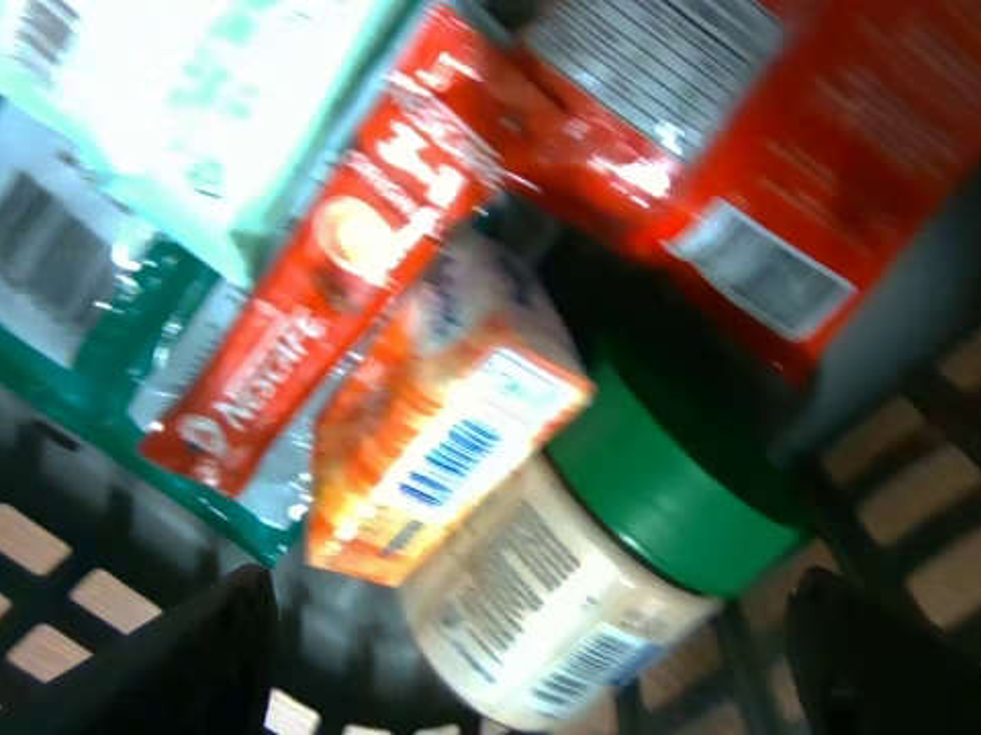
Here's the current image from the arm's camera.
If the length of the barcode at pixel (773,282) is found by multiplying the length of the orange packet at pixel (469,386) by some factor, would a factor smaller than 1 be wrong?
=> No
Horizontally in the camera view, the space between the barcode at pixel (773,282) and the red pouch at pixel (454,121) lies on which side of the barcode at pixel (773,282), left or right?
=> Left
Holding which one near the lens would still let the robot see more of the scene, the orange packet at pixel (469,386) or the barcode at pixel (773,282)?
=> The barcode
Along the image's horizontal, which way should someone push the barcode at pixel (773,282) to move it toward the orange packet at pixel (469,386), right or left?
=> Left
